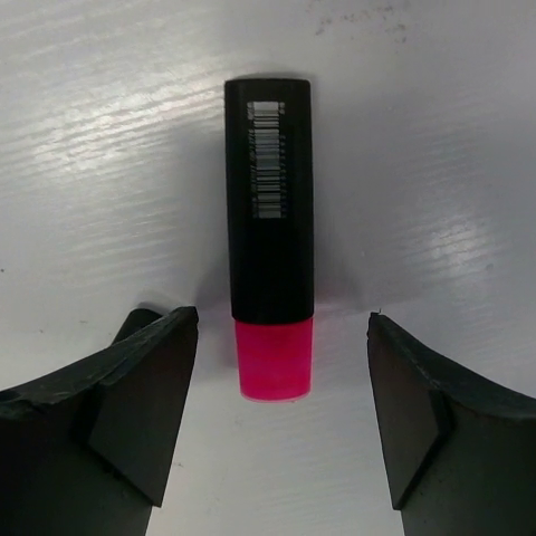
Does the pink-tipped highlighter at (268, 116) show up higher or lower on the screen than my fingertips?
higher
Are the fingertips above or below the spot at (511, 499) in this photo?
above
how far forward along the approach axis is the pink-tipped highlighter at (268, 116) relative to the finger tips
roughly 1.0 inches
